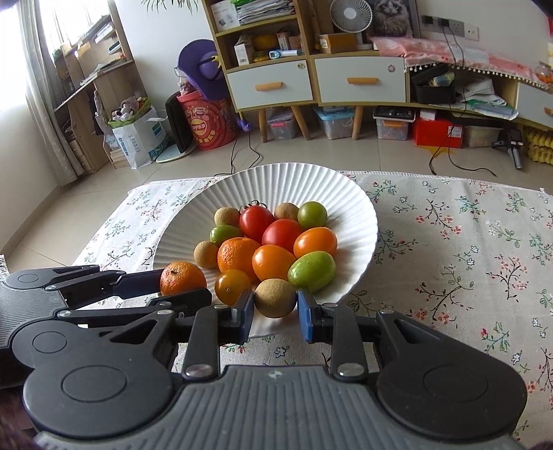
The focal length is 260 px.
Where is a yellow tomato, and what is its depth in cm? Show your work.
Location: (232, 286)
Edge pixels: (218, 297), (245, 273)
Apparent span = √((245 − 218)² + (297 − 273)²) = 36 px
True span ≈ 2.7 cm
Depth = focal length × true span / apparent span = 260 × 2.7 / 36 = 19.5 cm
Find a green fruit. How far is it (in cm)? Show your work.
Location: (312, 271)
Edge pixels: (302, 256), (322, 288)
Apparent span = √((322 − 302)² + (288 − 256)²) = 38 px
True span ≈ 2.7 cm
Depth = focal length × true span / apparent span = 260 × 2.7 / 38 = 18.5 cm
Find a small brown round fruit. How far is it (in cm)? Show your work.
Location: (275, 298)
Edge pixels: (275, 278), (275, 318)
Apparent span = 318 − 278 = 40 px
True span ≈ 2.2 cm
Depth = focal length × true span / apparent span = 260 × 2.2 / 40 = 14.3 cm
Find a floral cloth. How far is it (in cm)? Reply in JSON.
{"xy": [467, 242], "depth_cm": 21.0}
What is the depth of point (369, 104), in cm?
90.5
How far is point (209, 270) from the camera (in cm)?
23.7
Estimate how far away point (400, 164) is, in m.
0.882
